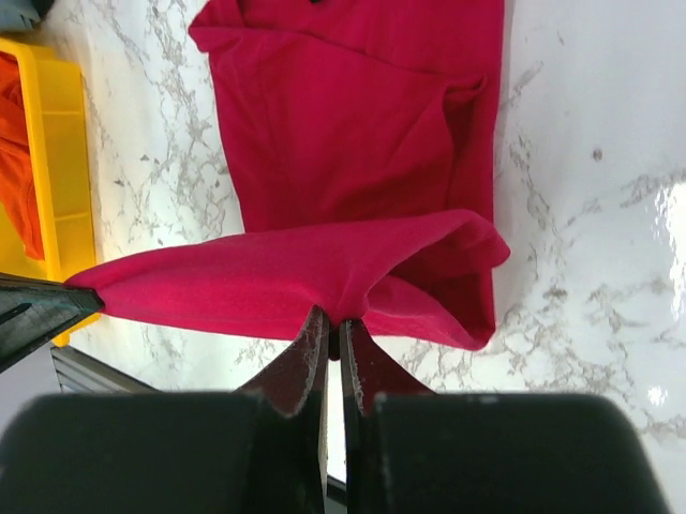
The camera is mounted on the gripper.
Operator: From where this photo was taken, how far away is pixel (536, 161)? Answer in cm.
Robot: Approximately 23.7 cm
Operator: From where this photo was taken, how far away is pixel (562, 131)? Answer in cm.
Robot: Approximately 22.6 cm
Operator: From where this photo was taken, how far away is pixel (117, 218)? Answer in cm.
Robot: Approximately 50.7 cm
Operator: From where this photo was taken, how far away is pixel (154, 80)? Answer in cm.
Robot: Approximately 40.1 cm
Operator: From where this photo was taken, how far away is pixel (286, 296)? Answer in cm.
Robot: Approximately 15.7 cm
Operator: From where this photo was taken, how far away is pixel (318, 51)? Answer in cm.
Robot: Approximately 28.1 cm
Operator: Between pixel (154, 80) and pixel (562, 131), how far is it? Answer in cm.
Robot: Approximately 36.2 cm
